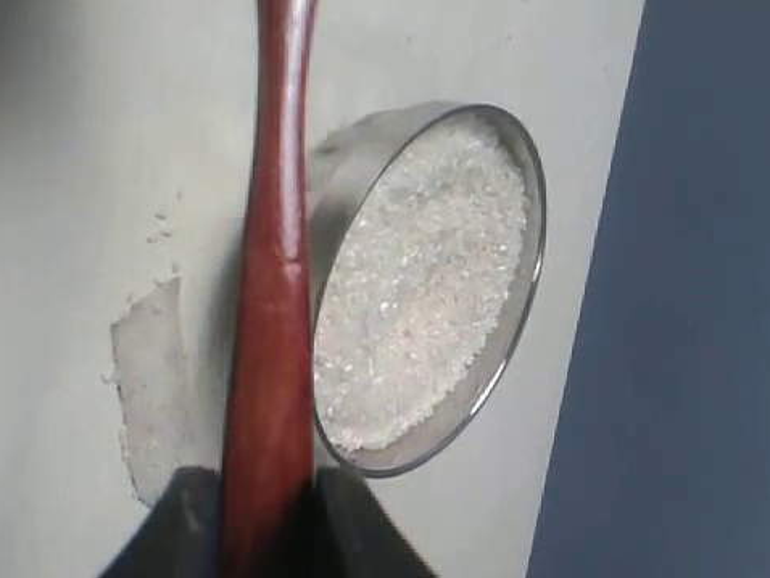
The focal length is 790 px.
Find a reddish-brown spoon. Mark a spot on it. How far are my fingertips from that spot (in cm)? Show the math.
Where the fingertips would meet: pixel (269, 524), depth ≈ 12.0 cm
Reddish-brown spoon: pixel (269, 454), depth ≈ 10.9 cm
Forward = object depth − fingertip depth = 10.9 − 12.0 = -1.1 cm
Right of the fingertips ≈ 0.0 cm
Down from the fingertips ≈ -1.2 cm
Total distance = √(forward² + right² + down²) = √((-1.1)² + 0.0² + (-1.2)²) = 1.6 cm
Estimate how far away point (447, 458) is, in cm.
46.7
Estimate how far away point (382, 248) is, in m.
0.261
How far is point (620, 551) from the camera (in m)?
0.641
